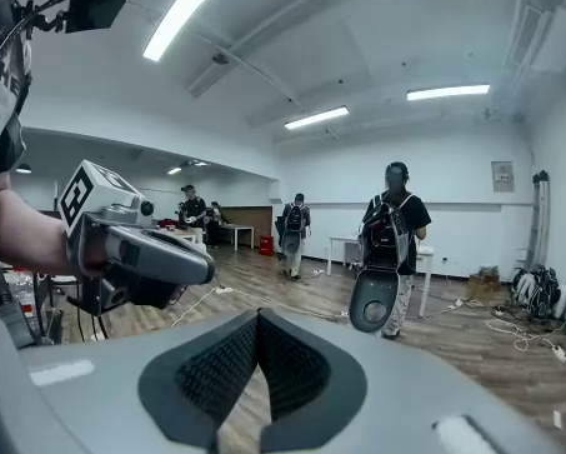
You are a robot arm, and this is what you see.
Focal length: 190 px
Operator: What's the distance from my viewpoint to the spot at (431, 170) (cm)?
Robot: 323.0 centimeters
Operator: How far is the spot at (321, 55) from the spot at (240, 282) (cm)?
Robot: 384.6 centimeters
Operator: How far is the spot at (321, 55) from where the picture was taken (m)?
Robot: 2.254 meters
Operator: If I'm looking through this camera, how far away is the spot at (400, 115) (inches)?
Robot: 122.1 inches
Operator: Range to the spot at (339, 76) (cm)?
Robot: 268.7 centimeters
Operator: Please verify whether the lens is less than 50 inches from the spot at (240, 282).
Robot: no
